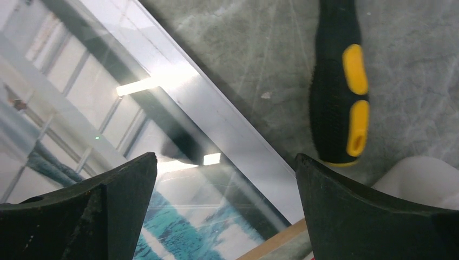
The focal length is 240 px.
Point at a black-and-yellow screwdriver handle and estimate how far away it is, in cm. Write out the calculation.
Position in the image: (338, 95)
Opposite edges: (312, 83), (367, 83)
Span in the image = 367 − 312 = 55 px
Real span ≈ 2.6 cm
Depth = focal length × real span ÷ span in the image = 240 × 2.6 ÷ 55 = 11.3 cm
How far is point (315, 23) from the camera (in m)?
0.13
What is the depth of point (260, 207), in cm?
16.6
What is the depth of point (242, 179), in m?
0.16
